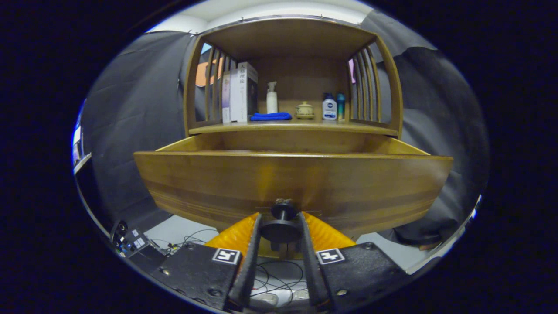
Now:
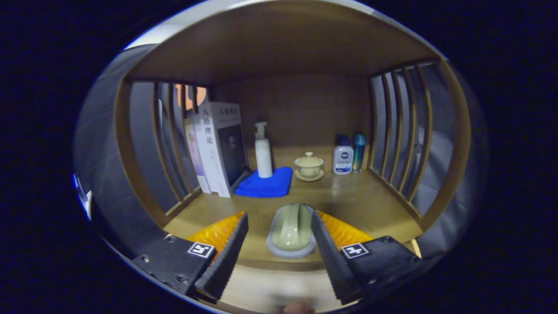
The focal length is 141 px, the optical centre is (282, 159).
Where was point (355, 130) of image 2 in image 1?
[337, 91]
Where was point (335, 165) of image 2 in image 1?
[324, 112]
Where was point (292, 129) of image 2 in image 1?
[293, 89]
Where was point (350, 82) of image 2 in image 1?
[334, 63]
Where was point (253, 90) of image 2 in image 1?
[268, 65]
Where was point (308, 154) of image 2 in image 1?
[304, 102]
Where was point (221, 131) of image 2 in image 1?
[249, 79]
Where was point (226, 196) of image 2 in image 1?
[244, 120]
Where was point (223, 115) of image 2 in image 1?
[251, 72]
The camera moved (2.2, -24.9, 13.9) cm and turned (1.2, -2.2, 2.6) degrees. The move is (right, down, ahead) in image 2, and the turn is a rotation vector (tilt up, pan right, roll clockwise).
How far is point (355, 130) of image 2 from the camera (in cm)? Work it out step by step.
Same point in image 1: (337, 91)
Lens distortion: too large to triangulate
Depth ≈ 40.4 cm
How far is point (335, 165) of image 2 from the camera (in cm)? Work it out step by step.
Same point in image 1: (324, 112)
Lens distortion: too large to triangulate
Depth ≈ 42.3 cm
